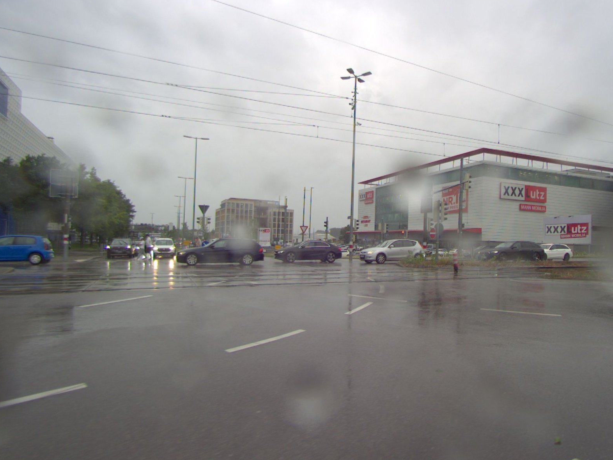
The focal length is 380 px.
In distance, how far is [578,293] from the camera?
1449 cm

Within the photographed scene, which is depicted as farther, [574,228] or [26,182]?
[574,228]

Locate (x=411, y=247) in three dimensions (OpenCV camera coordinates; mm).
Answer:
(6599, 1024, 23705)

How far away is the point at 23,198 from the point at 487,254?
48.1m

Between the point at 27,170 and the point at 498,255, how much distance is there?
1866 inches

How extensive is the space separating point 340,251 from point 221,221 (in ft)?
29.3

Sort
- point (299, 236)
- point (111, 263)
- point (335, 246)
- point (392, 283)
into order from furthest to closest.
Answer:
point (299, 236) → point (111, 263) → point (335, 246) → point (392, 283)

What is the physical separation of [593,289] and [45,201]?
5464 cm

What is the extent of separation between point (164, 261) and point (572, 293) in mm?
29169

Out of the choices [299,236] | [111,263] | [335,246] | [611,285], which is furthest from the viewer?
[299,236]

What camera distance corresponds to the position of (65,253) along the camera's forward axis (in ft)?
69.7

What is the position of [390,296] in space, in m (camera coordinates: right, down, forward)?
(1.99, 1.51, 8.96)

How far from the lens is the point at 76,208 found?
156 ft

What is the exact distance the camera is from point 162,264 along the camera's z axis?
33.2m

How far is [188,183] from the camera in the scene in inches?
1079

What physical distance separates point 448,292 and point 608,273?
5.87m

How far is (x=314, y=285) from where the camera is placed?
1057cm

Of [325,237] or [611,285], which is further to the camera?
[325,237]

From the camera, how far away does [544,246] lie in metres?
26.5

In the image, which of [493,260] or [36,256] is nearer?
[36,256]

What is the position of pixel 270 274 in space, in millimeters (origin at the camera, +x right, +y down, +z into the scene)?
(-1891, 2330, 20892)

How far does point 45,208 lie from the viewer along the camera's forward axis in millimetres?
44411

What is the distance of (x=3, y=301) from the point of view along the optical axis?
7.77m
